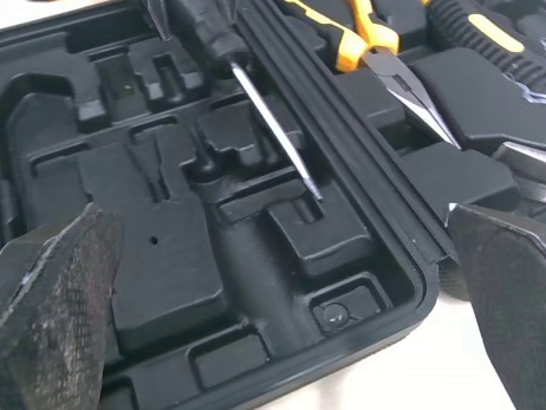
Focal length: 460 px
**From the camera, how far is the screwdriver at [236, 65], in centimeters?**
Close to 19.9 cm.

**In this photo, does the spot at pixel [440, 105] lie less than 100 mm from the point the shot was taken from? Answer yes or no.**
no

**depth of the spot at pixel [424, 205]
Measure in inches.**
Roughly 6.8 in from the viewpoint.

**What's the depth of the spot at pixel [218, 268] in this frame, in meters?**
Roughly 0.164 m from the viewpoint.

